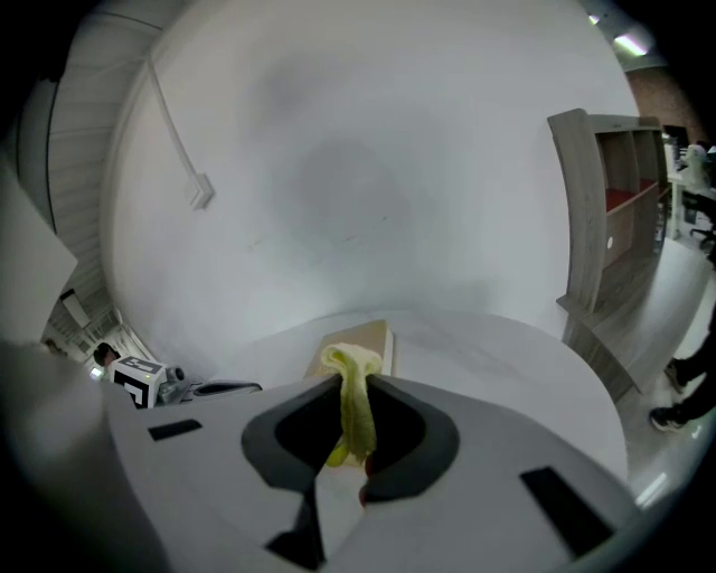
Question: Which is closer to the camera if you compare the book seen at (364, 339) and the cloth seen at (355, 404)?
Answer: The cloth.

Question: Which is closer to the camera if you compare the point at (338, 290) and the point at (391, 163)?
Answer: The point at (391, 163).

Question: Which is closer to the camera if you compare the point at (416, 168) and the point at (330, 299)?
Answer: The point at (416, 168).

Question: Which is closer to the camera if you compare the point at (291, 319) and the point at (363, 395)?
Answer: The point at (363, 395).

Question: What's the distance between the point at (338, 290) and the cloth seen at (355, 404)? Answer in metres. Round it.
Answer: ~0.43 meters.

